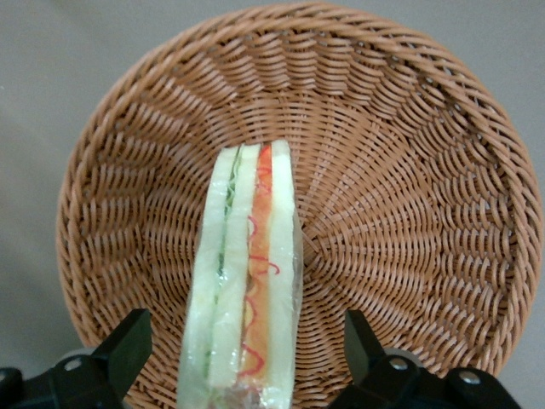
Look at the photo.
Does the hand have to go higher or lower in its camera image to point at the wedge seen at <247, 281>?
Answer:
up
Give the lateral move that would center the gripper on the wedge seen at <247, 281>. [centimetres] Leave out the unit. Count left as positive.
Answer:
0.1
